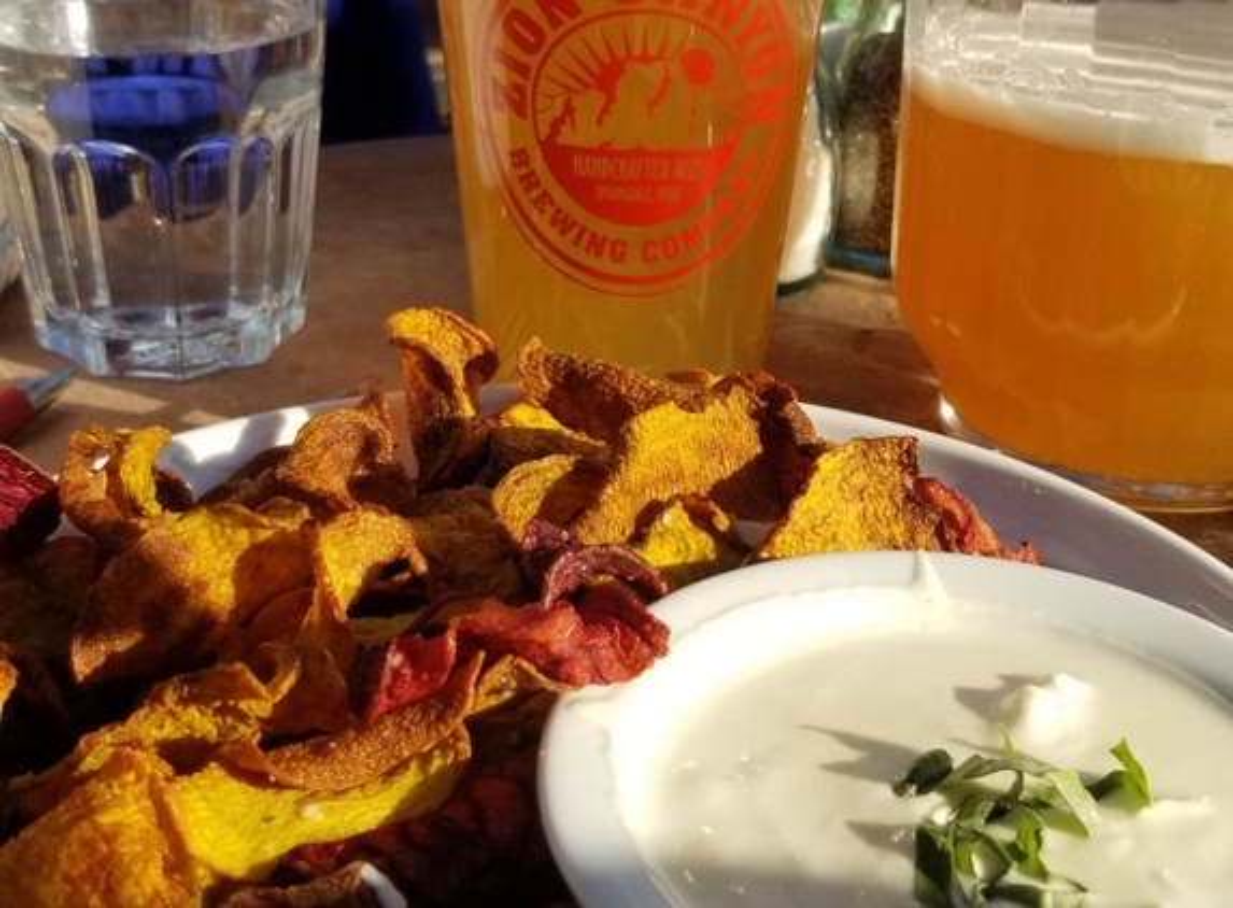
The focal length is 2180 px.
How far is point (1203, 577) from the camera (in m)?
0.397
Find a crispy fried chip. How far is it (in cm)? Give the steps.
Location: (302, 816)
Opposite edges: (181, 833), (461, 775)
Span in pixels = √((461 - 181)² + (833 - 775)²) = 286 px
Actual span ≈ 4.3 cm
Depth = focal length × actual span / span in pixels = 2180 × 4.3 / 286 = 32.8 cm
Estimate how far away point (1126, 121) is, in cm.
44.3
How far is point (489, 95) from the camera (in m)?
0.465
